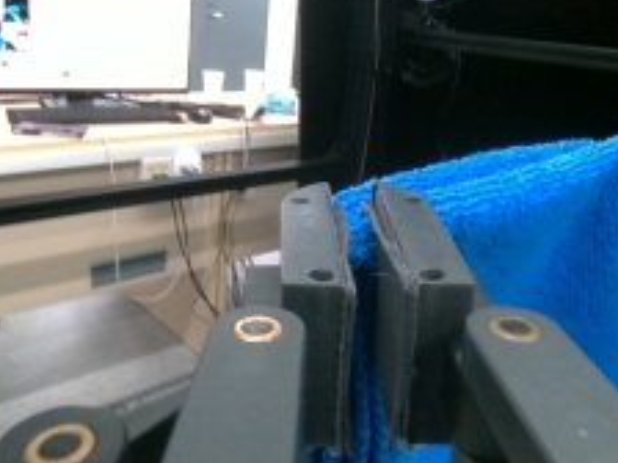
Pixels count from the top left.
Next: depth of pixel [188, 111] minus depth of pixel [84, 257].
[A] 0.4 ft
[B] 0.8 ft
B
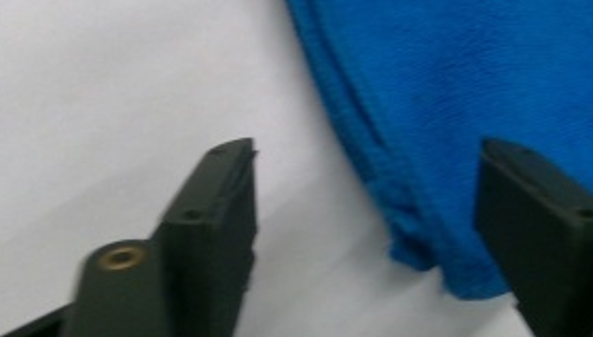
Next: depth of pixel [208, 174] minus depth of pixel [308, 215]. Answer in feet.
-0.2 ft
